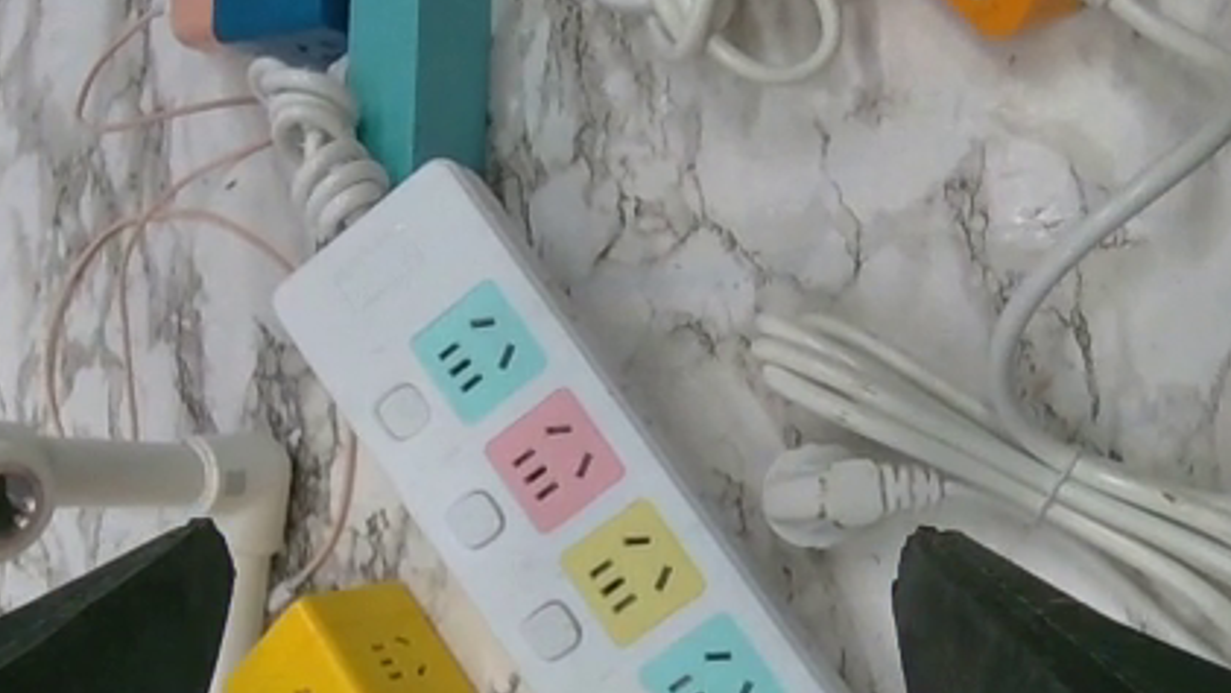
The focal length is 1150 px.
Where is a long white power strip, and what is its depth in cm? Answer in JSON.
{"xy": [440, 486], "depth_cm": 36.3}
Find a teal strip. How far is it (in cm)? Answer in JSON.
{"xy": [425, 10], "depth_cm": 40.5}
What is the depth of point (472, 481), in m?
0.361
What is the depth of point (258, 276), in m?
0.509
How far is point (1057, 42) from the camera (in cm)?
34.5
